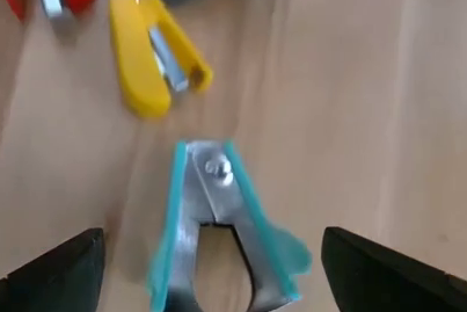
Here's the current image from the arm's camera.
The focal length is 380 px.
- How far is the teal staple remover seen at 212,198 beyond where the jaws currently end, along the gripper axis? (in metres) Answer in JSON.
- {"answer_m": 0.008}
